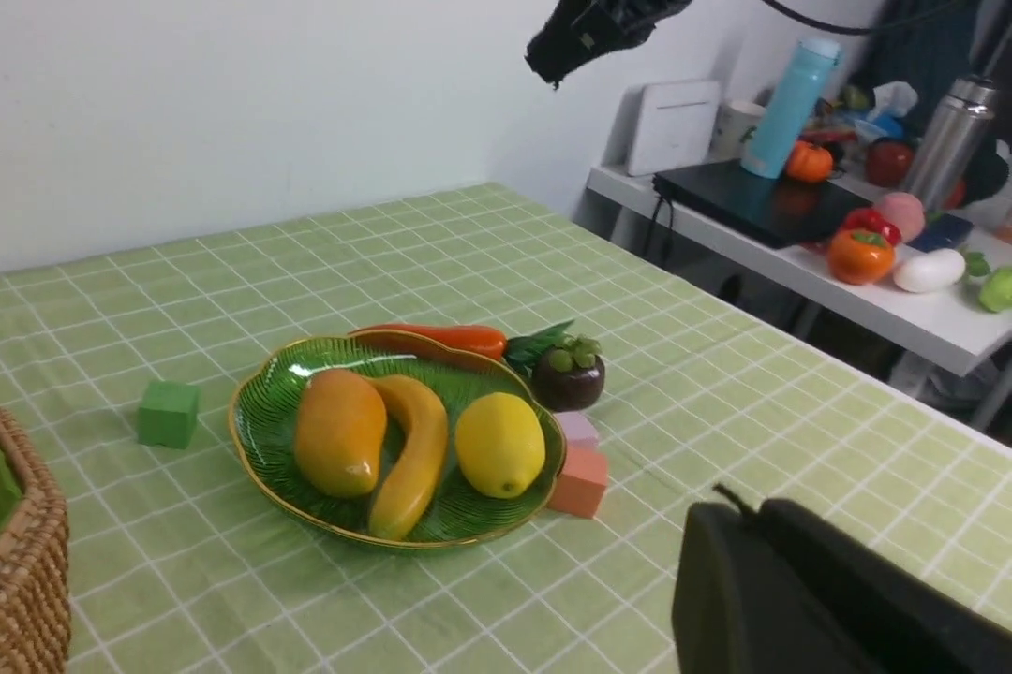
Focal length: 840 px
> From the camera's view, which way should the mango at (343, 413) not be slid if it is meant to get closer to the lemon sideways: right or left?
left
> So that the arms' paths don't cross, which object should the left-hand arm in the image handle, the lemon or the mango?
the mango
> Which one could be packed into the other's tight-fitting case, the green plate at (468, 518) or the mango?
the mango
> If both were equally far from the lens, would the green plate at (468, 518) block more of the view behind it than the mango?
yes
